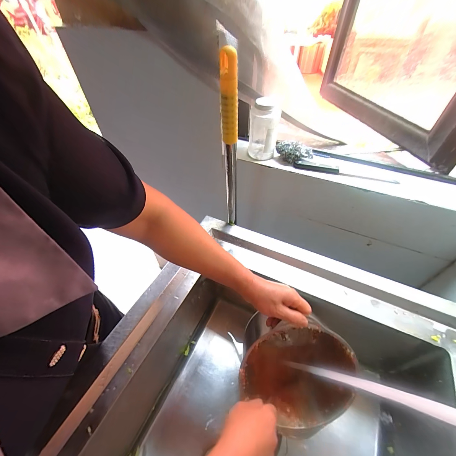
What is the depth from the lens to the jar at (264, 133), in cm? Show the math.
Opposite edges: (268, 96), (260, 161)
True size across the view ~ 17.3 cm
Size in the image = sqrt((268 - 260)**2 + (161 - 96)**2) = 65 px
Focal length ~ 220 px
Depth = focal length * true size / size in the image = 220 * 17.3 / 65 = 58.6 cm
